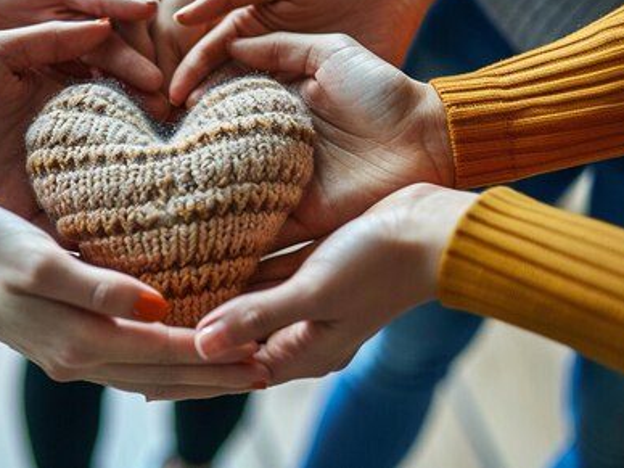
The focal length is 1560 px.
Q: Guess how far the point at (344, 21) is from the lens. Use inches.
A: Estimated at 35.5 in.
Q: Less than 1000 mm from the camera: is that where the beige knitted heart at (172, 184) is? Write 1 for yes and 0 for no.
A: 1
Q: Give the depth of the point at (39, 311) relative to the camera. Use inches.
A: Maybe 29.1 in.
